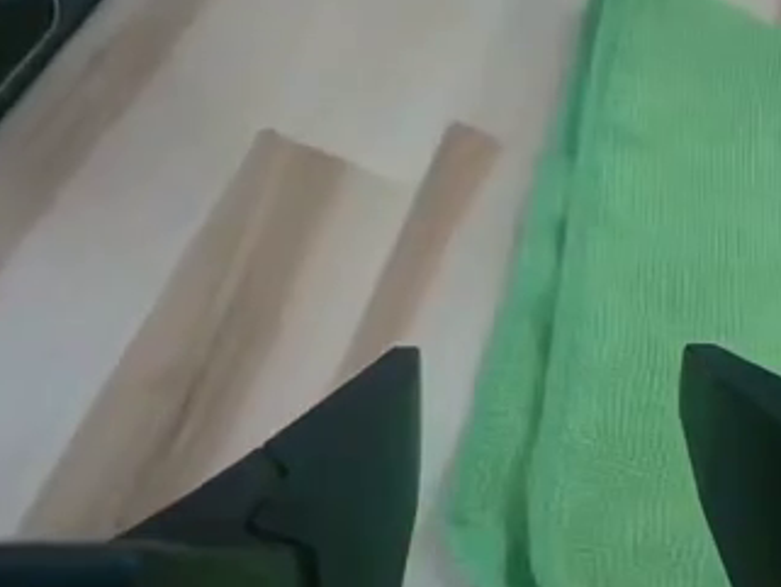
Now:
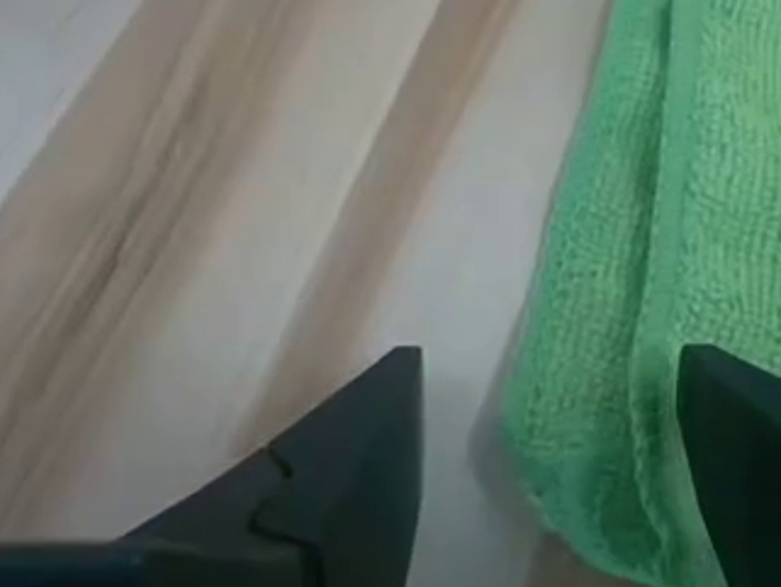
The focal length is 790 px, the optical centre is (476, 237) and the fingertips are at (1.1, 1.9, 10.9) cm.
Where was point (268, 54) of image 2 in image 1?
[288, 260]
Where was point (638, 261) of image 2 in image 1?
[537, 404]
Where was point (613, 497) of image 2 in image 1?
[516, 567]
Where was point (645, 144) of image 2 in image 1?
[545, 321]
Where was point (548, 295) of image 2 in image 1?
[477, 429]
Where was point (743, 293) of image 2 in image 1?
[608, 426]
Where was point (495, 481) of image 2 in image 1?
[438, 558]
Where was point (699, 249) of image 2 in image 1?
[579, 396]
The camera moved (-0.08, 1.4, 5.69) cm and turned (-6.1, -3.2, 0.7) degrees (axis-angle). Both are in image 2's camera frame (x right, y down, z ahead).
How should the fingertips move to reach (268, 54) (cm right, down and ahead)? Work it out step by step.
In image 1: (288, 260)
Lens distortion: small
With the camera's turn undone = (288, 260) rotated by (6.1, 3.2, -0.7) degrees = (333, 178)
Parallax in y = 178 - 54 = 124 px
Pixels from centre = 178 - 237 = -59 px
Depth = (focal length * move down - pixels from centre * move ahead) / parallax = (790 * 1.4 - (-59) * 5.69) / 124 = (1106 - (-335.71)) / 124 = 1441.71 / 124 = 11.6 cm
Right of the camera = (x - centre x) * depth / focal length = (268 - 476) * 11.6 / 790 = -3.1 cm
Down from the camera = (y - centre y) * depth / focal length = (54 - 237) * 11.6 / 790 = -2.7 cm
From the fingertips = (right, down, depth) - fingertips = (-3.1, -2.7, 11.6) - (1.1, 1.9, 10.9) = (-4.2, -4.6, 0.7) cm
Is that point where the fingertips would close? no
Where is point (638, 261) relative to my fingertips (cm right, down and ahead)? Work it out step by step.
In image 1: (537, 404)
Lens distortion: small
With the camera's turn undone = (537, 404) rotated by (6.1, 3.2, -0.7) degrees = (582, 317)
Parallax in x = 582 - 638 = -56 px
Pixels from centre = 582 - 476 = 106 px
Depth = (focal length * move right - pixels from centre * move ahead) / parallax = (790 * (-0.08) - 106 * 5.69) / (-56) = (-63.2 - 603.14) / (-56) = -666.34 / (-56) = 11.9 cm
Right of the camera = (x - centre x) * depth / focal length = (638 - 476) * 11.9 / 790 = 2.4 cm
Down from the camera = (y - centre y) * depth / focal length = (261 - 237) * 11.9 / 790 = 0.4 cm
From the fingertips = (right, down, depth) - fingertips = (2.4, 0.4, 11.9) - (1.1, 1.9, 10.9) = (1.3, -1.5, 1.0) cm
Is that point where the fingertips would close? maybe
